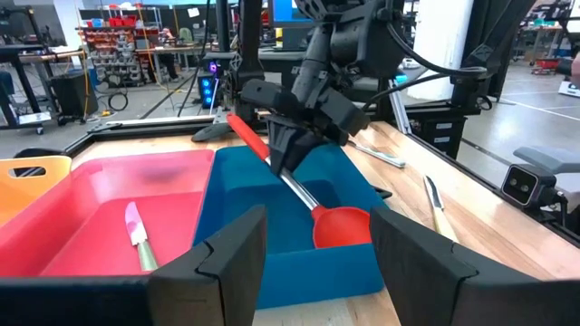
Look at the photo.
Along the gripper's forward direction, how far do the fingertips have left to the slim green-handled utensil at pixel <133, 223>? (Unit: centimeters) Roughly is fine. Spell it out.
Twenty-five centimetres
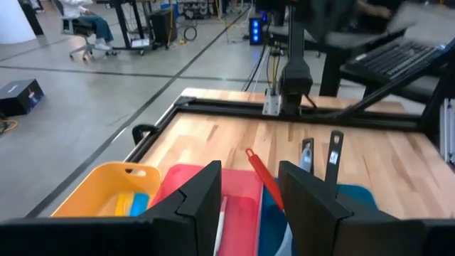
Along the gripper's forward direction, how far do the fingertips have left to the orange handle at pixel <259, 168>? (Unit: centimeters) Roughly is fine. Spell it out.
Twenty-eight centimetres
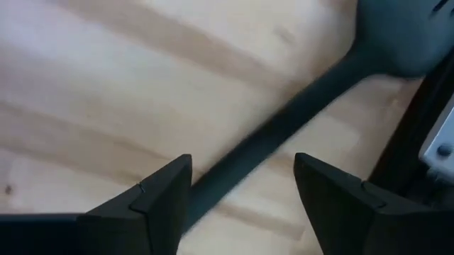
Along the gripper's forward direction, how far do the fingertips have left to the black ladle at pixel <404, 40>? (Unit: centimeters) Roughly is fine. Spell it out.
Four centimetres
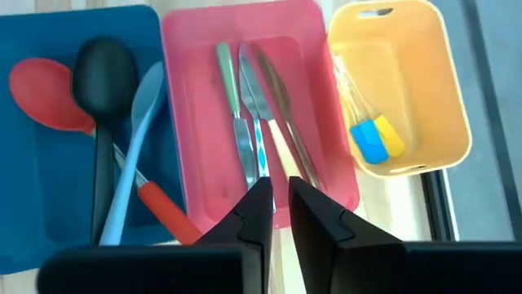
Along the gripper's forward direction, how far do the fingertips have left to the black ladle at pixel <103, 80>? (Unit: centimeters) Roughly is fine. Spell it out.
Twenty-two centimetres
